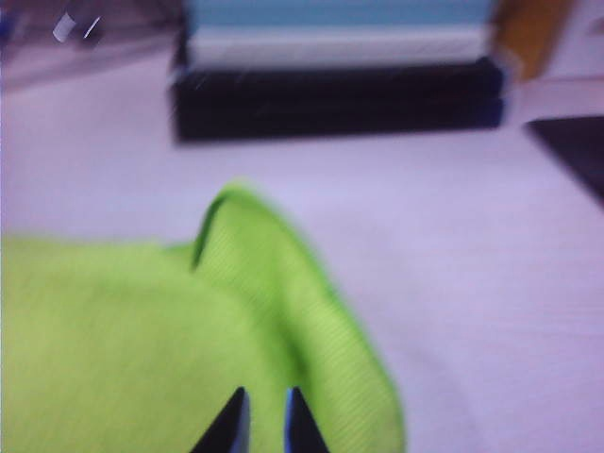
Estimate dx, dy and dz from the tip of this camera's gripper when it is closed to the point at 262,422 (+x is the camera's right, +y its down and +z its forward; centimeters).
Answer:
(-1.0, 4.6, 8.7)

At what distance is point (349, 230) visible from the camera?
0.899 ft

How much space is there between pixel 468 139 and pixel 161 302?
27.4cm

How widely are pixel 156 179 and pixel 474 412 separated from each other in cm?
24.2

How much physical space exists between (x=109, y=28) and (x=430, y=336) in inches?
19.31

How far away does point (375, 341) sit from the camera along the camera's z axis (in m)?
0.217

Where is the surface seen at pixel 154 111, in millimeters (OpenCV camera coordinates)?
(-131, -97, 369)

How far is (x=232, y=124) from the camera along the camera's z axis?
0.352m

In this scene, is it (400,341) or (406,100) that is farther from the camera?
(406,100)

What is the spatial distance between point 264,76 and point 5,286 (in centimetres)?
23.0

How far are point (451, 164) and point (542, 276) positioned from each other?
0.373 feet

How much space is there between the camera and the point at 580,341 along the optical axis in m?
0.221

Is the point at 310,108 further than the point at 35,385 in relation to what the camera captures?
Yes

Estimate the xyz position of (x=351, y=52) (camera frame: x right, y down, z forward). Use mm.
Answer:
(37, -144, 358)

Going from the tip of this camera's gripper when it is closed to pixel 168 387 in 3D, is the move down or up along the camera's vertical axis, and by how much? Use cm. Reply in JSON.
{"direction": "down", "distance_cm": 3.5}

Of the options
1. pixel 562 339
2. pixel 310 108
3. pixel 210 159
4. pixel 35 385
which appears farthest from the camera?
pixel 310 108

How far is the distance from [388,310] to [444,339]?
0.031m

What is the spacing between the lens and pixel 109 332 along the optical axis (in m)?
0.211

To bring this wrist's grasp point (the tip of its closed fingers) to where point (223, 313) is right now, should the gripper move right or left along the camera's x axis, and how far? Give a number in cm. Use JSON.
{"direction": "left", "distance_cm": 3.4}

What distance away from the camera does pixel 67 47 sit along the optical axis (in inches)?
17.93

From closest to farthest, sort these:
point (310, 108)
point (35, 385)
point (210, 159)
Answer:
point (35, 385) → point (210, 159) → point (310, 108)

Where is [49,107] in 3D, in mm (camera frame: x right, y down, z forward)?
(-220, -101, 368)

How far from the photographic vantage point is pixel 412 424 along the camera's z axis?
0.188 meters

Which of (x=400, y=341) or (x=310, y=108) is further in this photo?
(x=310, y=108)

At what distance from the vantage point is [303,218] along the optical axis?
0.923 ft

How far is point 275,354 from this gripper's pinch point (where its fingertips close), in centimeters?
11.2

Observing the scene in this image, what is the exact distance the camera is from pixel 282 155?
1.090 ft
